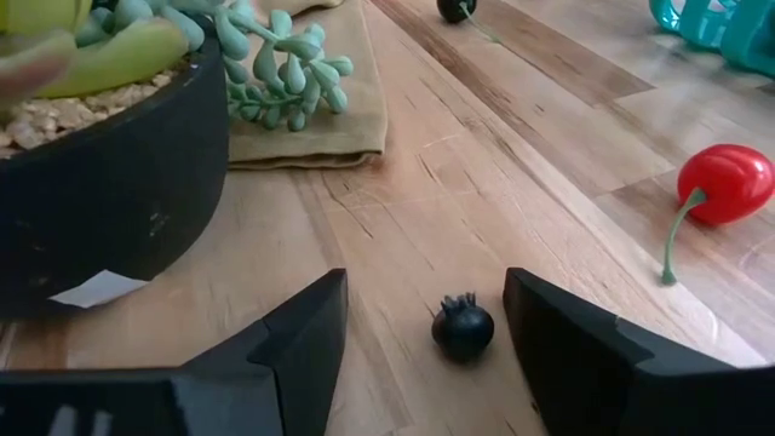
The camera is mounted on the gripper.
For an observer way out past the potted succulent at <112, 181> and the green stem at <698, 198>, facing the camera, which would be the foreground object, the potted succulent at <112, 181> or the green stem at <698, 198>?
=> the green stem
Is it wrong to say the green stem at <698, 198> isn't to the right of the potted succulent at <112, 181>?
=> yes
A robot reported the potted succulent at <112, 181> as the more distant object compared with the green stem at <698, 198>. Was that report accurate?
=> no
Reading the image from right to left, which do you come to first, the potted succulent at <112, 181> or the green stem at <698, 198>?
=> the green stem
